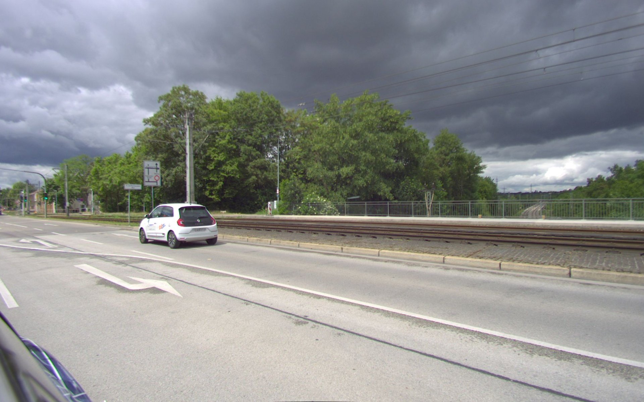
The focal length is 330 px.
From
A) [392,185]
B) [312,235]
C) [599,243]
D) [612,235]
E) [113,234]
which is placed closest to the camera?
[599,243]

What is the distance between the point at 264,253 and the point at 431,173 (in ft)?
157

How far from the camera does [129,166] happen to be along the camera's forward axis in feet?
209

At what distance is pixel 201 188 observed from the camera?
140ft

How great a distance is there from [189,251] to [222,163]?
33.7 meters

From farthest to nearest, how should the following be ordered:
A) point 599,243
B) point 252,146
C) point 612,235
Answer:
1. point 252,146
2. point 612,235
3. point 599,243

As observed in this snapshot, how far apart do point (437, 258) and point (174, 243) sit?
329 inches

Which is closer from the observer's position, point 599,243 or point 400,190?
point 599,243

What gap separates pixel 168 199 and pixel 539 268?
50.7 meters

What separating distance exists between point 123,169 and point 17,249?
56.4m

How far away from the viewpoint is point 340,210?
118ft

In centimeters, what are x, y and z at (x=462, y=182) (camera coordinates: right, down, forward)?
(2919, -349, 6703)

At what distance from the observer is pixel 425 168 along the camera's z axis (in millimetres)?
54059

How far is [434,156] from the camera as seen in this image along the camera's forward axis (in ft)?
175

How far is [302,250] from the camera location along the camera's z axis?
35.4 ft

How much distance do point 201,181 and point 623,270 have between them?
4246cm

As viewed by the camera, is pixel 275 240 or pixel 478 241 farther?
pixel 275 240

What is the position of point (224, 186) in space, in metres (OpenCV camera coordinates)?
(-13.53, -1.84, 48.97)

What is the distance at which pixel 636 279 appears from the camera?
19.0 ft

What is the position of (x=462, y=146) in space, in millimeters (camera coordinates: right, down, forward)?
(26607, -9513, 61460)

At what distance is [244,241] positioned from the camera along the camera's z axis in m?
13.2

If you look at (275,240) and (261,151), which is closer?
(275,240)

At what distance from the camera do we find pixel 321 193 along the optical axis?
1434 inches
